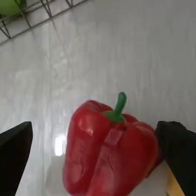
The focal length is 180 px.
Input: Distance of the red pepper at pixel (109,147) from the lens, in mm? Tell me briefly.
Output: 112 mm or so.
Input: side-to-side offset of the red pepper at pixel (109,147) from fingertips
In mm, please. Tell me briefly.
Output: Something like 10 mm to the right.
Input: From the gripper's perspective, how far above or below its aim is the red pepper at pixel (109,147), in mm? Tell me briefly.
Output: Moving 11 mm down aligns it.
